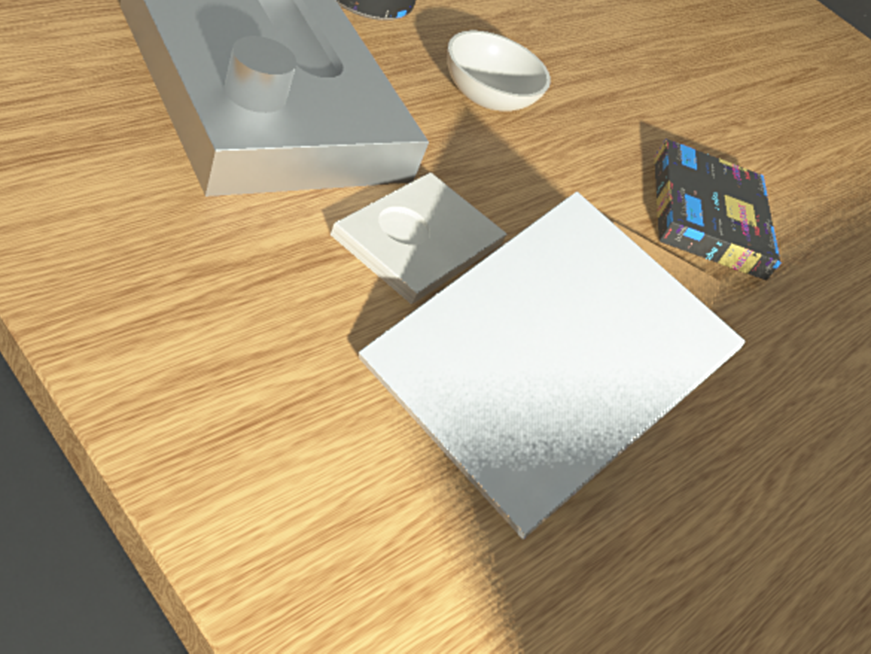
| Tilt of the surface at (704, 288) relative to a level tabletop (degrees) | 9 |
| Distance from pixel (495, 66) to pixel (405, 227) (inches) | 9 |
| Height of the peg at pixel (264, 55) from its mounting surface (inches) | 1 |
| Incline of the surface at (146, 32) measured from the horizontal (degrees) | 90 |
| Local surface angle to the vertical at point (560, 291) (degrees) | 67 |
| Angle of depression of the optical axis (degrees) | 43 |
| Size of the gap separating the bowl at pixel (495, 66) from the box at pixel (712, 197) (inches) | 4 |
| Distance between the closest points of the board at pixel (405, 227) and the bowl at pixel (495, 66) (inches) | 4 |
